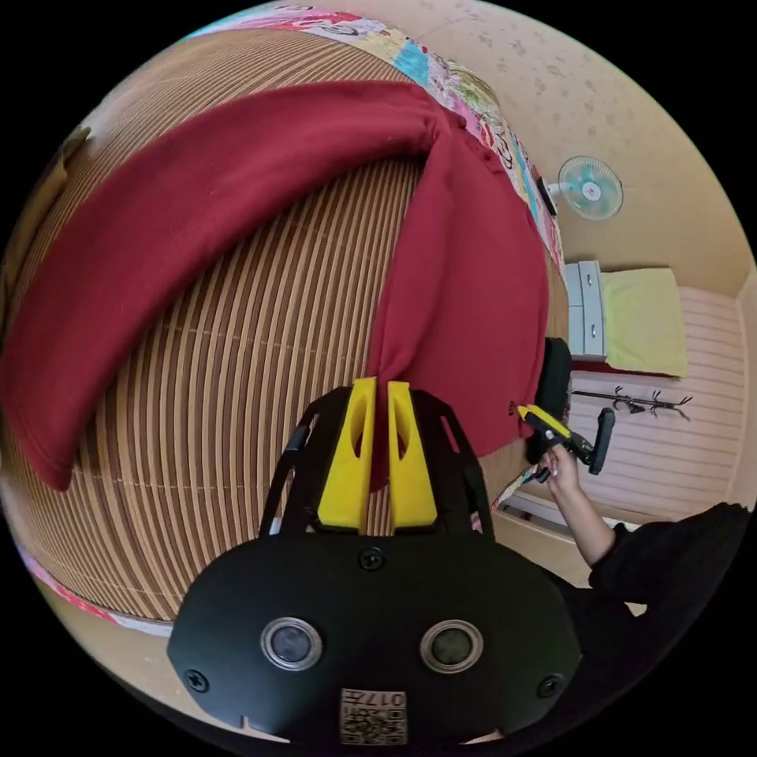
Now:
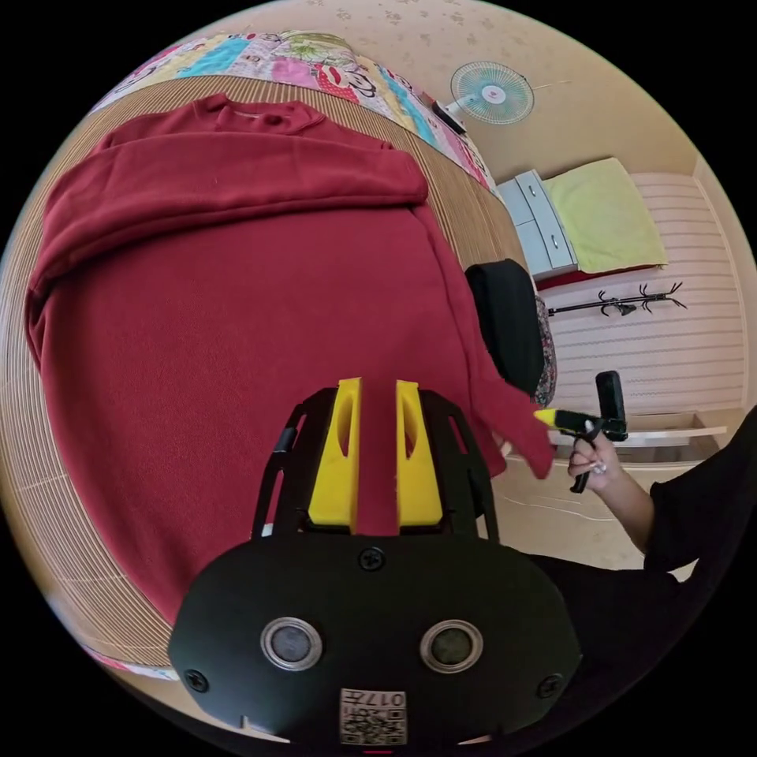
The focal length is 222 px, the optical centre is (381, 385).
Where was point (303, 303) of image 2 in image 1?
[480, 321]
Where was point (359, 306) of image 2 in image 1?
[497, 336]
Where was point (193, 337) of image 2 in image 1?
[440, 307]
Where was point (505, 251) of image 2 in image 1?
[558, 330]
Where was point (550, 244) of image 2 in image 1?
[588, 331]
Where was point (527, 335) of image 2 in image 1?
[557, 398]
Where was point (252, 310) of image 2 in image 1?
[463, 311]
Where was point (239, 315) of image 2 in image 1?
[458, 310]
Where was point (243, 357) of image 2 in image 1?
[455, 335]
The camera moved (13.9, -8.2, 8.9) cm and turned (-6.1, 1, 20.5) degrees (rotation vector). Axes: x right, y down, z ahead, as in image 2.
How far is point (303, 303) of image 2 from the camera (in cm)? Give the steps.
Same point in image 1: (480, 321)
Lens distortion: too large to triangulate
Depth ≈ 15.7 cm
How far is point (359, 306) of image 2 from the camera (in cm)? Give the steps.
Same point in image 1: (497, 336)
Lens distortion: too large to triangulate
Depth ≈ 18.8 cm
